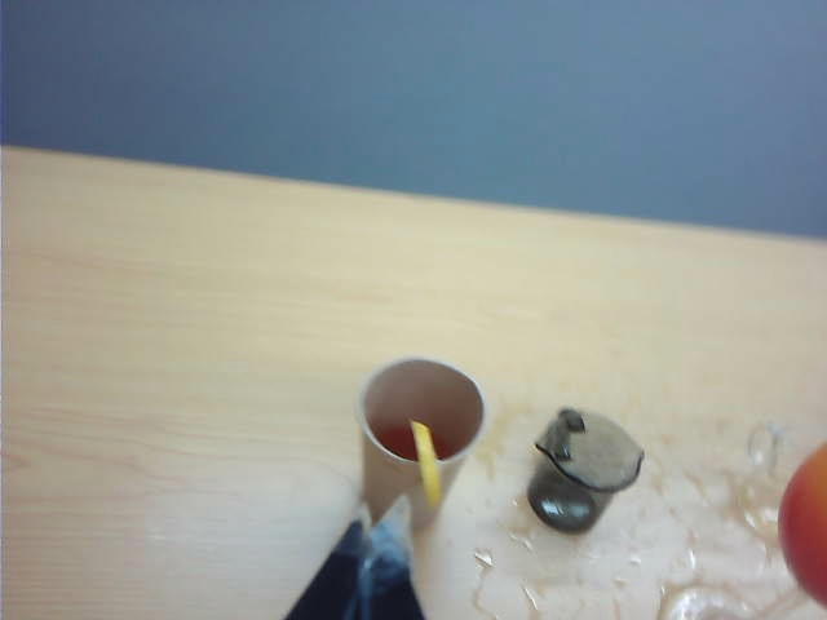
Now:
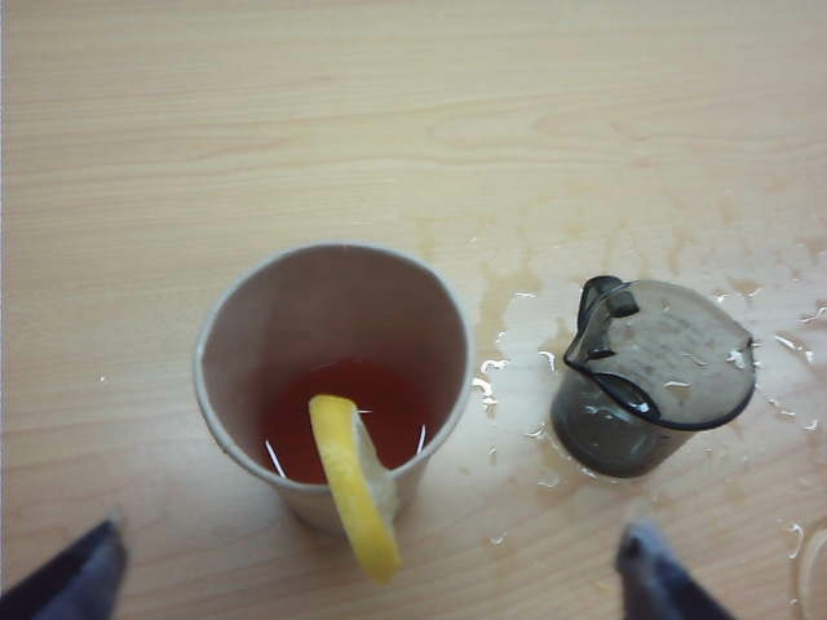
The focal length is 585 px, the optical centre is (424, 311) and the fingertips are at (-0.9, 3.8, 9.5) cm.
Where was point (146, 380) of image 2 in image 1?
[292, 422]
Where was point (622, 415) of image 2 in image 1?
[565, 482]
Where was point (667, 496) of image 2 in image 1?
[592, 550]
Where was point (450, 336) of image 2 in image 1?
[474, 414]
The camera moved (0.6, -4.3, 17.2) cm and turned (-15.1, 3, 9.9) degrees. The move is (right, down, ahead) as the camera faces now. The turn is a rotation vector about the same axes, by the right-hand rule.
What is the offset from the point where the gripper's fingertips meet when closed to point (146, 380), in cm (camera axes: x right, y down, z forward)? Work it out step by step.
Same point in image 1: (292, 422)
Lens distortion: small
Without the rotation = (292, 422) rotated by (15.1, -3, -9.9) degrees = (270, 291)
Disparity in x = 270 - 146 = 124 px
Pixels from centre = 270 - 424 = -154 px
Depth = (focal length × move right - pixels from centre × move ahead) / disparity = (585 × 0.6 - (-154) × 17.2) / 124 = (351 - (-2648.8)) / 124 = 2999.8 / 124 = 24.2 cm
Right of the camera = (x - centre x) × depth / focal length = (146 - 424) × 24.2 / 585 = -11.5 cm
Down from the camera = (y - centre y) × depth / focal length = (380 - 311) × 24.2 / 585 = 2.9 cm
Offset = (right, down, depth) - fingertips = (-11.5, 2.9, 24.2) - (-0.9, 3.8, 9.5) = (-10.6, -0.9, 14.7) cm
Between the fingers? no
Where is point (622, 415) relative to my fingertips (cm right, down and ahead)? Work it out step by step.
Same point in image 1: (565, 482)
Lens distortion: small
Without the rotation = (565, 482) rotated by (15.1, -3, -9.9) degrees = (542, 300)
Disparity in y = 300 - 415 = -115 px
Pixels from centre = 300 - 311 = -11 px
Depth = (focal length × move down - pixels from centre × move ahead) / disparity = (585 × (-4.3) - (-11) × 17.2) / (-115) = (-2515.5 - (-189.2)) / (-115) = -2326.3 / (-115) = 20.2 cm
Right of the camera = (x - centre x) × depth / focal length = (622 - 424) × 20.2 / 585 = 6.8 cm
Down from the camera = (y - centre y) × depth / focal length = (415 - 311) × 20.2 / 585 = 3.6 cm
Offset = (right, down, depth) - fingertips = (6.8, 3.6, 20.2) - (-0.9, 3.8, 9.5) = (7.7, -0.2, 10.7) cm
Between the fingers? no
